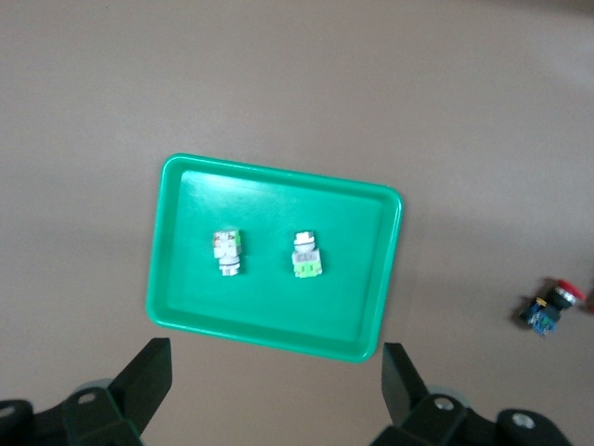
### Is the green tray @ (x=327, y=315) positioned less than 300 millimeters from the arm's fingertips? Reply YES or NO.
NO

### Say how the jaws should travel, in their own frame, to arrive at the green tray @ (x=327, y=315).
50 millimeters right, 101 millimeters down, 362 millimeters forward

